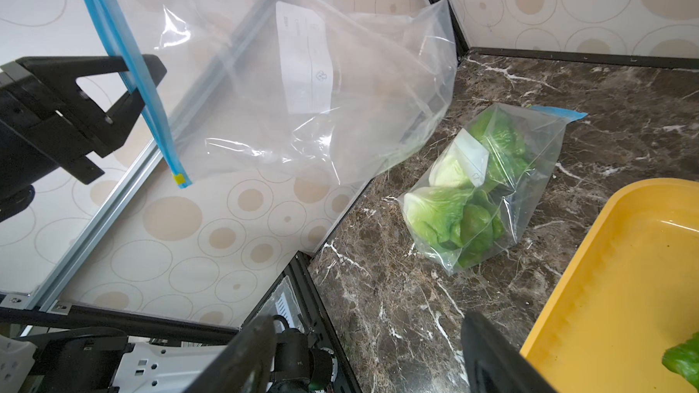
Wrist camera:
To reach the yellow tray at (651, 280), the hand has to go right.
Along the tool axis, the yellow tray sits beyond the tool tip by 7 inches.
